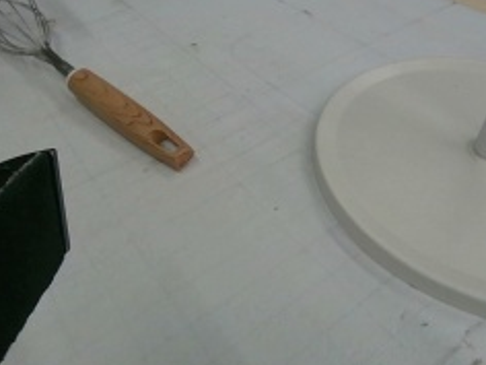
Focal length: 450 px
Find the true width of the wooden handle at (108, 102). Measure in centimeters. Probably around 2.2 centimeters.
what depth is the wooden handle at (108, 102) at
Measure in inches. Maybe 12.0 inches.
